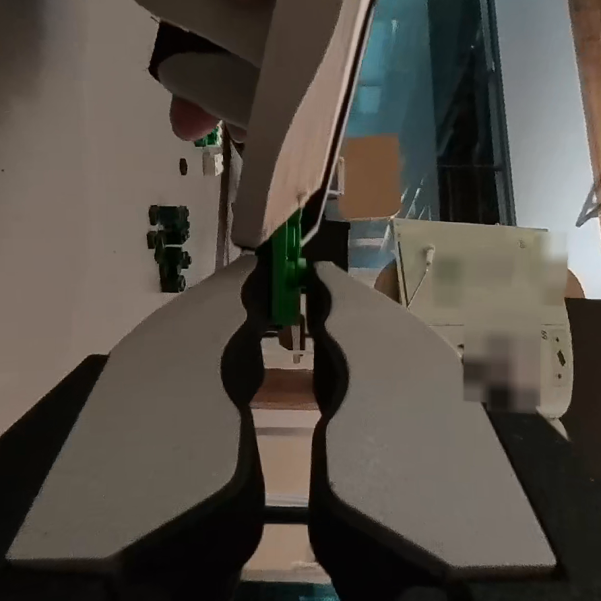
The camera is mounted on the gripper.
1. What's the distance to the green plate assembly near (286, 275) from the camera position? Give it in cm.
approx. 12.6cm
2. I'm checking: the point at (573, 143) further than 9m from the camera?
no
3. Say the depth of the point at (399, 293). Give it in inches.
approx. 19.6in
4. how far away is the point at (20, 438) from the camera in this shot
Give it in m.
approx. 0.077m
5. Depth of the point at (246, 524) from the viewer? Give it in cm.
approx. 7.5cm
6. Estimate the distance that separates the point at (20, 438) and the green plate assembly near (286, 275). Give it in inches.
approx. 2.6in
